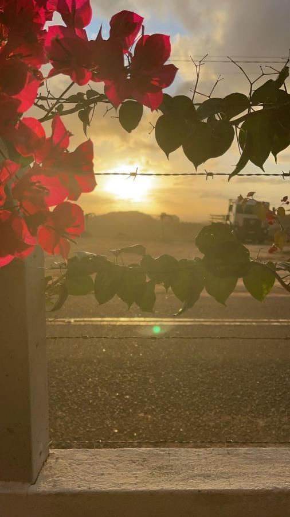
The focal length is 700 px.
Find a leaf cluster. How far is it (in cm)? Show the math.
Location: (168, 274)
Opposite edges: (47, 285), (286, 262)
Apparent size = sqrt((286 - 47)**2 + (285 - 262)**2) = 240 px
Actual size ~ 34.5 cm
Depth = focal length * actual size / apparent size = 700 * 34.5 / 240 = 100.6 cm
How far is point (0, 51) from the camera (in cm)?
69.9
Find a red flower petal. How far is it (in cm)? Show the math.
Location: (125, 27)
Opposite edges: (124, 51), (128, 11)
Apparent size = sqrt((128 - 124)**2 + (51 - 11)**2) = 40 px
Actual size ~ 4.1 cm
Depth = focal length * actual size / apparent size = 700 * 4.1 / 40 = 71.7 cm
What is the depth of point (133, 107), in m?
0.865
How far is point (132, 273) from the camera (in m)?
1.020
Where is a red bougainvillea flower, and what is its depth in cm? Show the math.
Location: (145, 73)
Opposite edges: (116, 106), (168, 36)
Apparent size = sqrt((168 - 116)**2 + (106 - 36)**2) = 87 px
Actual size ~ 9.0 cm
Depth = focal length * actual size / apparent size = 700 * 9.0 / 87 = 72.4 cm
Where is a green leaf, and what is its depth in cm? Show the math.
Location: (258, 137)
Opposite edges: (257, 111), (258, 166)
Apparent size = sqrt((258 - 257)**2 + (166 - 111)**2) = 55 px
Actual size ~ 7.0 cm
Depth = focal length * actual size / apparent size = 700 * 7.0 / 55 = 89.1 cm
